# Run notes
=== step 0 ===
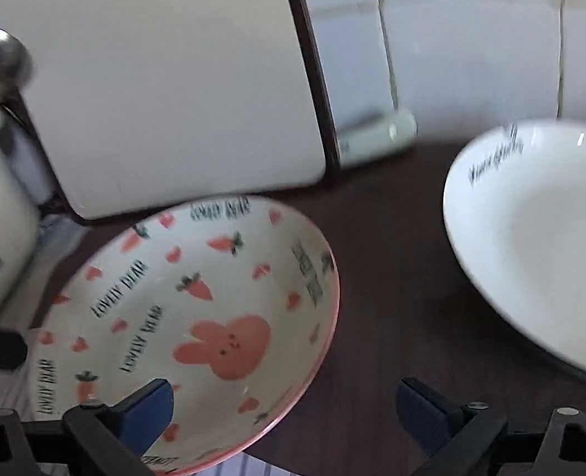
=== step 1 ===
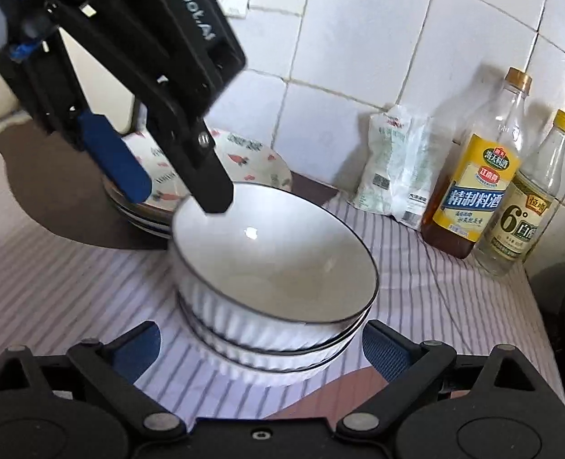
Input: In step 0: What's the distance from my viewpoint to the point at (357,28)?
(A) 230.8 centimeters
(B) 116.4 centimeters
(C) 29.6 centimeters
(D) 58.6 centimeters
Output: C
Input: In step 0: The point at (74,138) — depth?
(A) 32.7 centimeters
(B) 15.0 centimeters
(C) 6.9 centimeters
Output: A
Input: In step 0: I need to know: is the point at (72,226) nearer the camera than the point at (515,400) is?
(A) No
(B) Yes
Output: A
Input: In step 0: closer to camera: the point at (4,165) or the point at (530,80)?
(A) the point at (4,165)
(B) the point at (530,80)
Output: B
